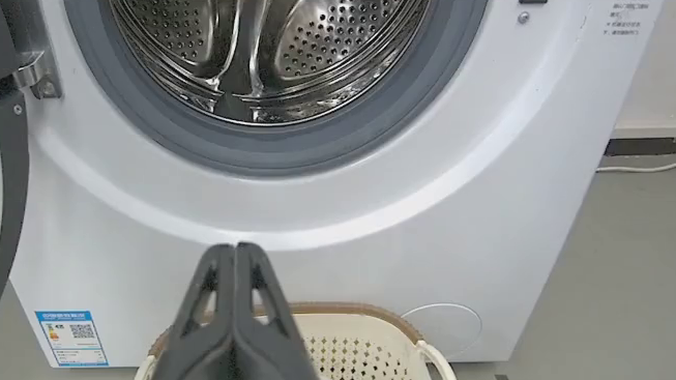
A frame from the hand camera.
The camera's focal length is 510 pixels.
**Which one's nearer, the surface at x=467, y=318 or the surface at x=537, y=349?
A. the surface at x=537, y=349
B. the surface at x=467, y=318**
B

